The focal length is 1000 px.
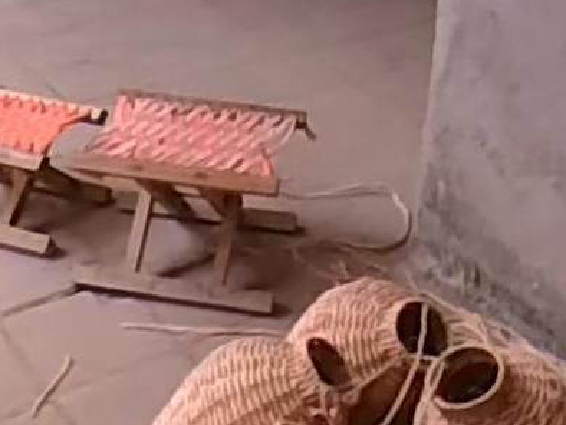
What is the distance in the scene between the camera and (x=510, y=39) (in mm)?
1376

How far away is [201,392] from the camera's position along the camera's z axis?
108.2 centimetres

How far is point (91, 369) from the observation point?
1436mm

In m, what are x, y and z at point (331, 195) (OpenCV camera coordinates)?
(0.092, -0.032, 1.924)

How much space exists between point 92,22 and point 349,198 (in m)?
1.221

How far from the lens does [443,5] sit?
1.475 meters

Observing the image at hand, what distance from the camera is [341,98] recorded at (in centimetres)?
256.0

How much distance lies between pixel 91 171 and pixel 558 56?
27.23 inches

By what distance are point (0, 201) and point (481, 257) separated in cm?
82.9

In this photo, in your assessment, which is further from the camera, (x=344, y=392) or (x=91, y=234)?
(x=91, y=234)

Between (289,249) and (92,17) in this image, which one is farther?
(92,17)

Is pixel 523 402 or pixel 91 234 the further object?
pixel 91 234

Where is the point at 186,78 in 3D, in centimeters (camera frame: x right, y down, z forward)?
(-25.4, -35.2, 258.6)

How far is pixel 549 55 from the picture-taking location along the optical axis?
1331 mm

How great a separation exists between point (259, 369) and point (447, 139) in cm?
65.0

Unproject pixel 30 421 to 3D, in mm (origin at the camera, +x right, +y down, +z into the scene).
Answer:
(-334, 276, 1332)

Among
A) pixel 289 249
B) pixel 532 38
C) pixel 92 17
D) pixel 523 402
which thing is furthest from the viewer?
pixel 92 17

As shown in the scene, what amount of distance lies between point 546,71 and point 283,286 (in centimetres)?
56.4

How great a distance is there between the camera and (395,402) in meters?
1.130

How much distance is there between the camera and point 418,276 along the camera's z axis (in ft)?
5.615

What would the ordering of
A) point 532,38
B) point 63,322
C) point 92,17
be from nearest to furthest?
point 532,38 < point 63,322 < point 92,17

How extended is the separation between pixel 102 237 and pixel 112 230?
0.030m

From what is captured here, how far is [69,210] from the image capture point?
1869 mm
